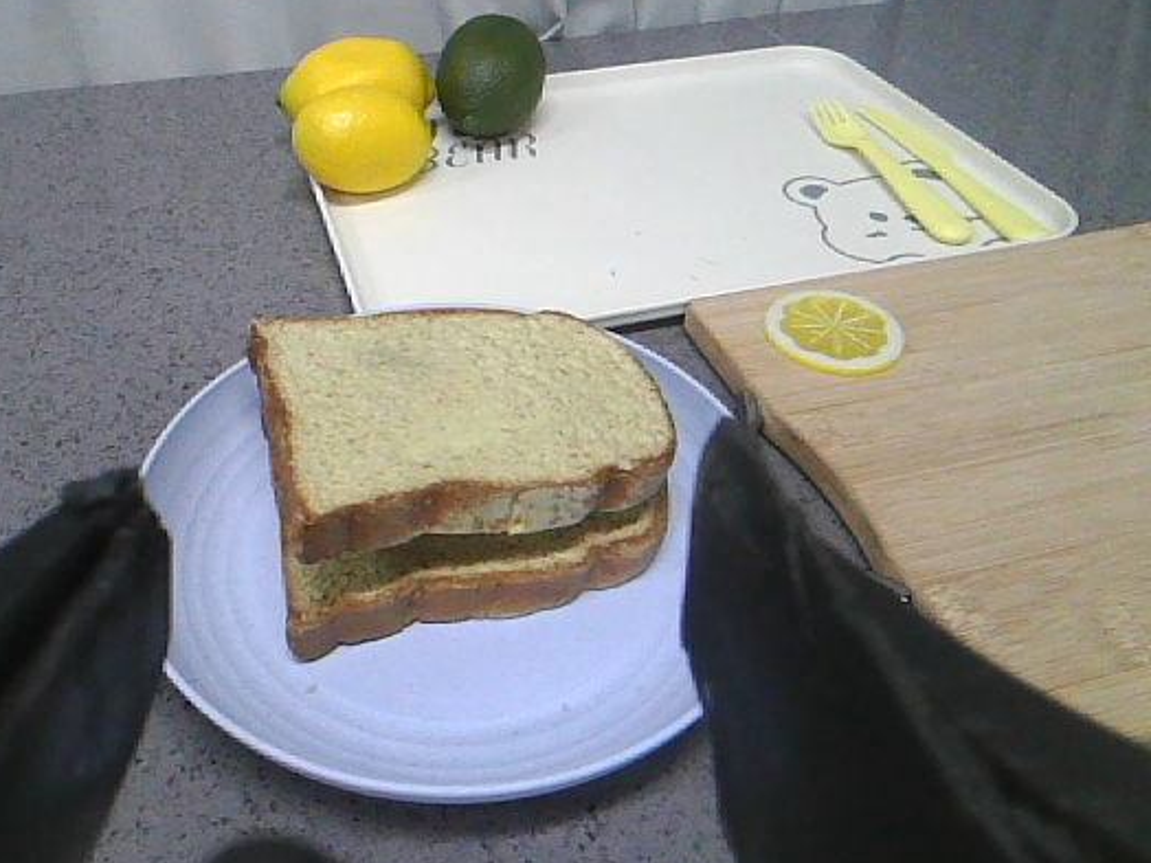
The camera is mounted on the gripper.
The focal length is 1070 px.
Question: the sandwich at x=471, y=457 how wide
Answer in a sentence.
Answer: The sandwich at x=471, y=457 is approximately 0.136 m in width.

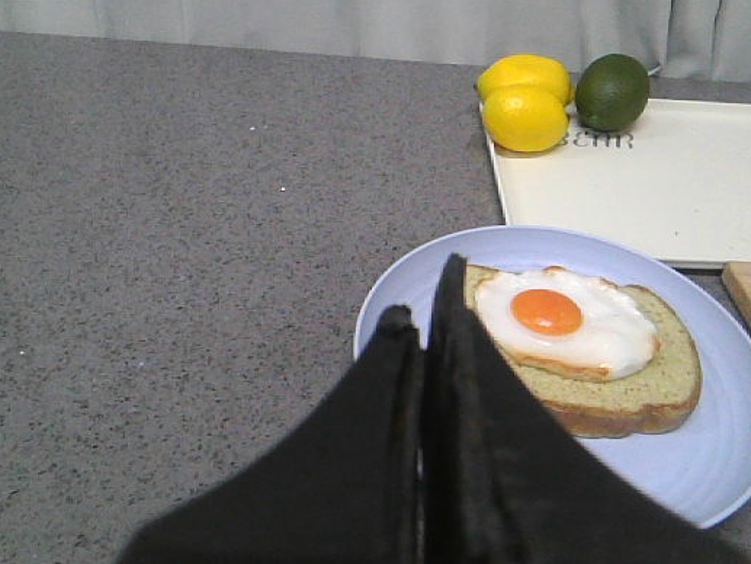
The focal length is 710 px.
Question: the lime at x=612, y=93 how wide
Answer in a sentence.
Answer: The lime at x=612, y=93 is approximately 0.065 m in width.

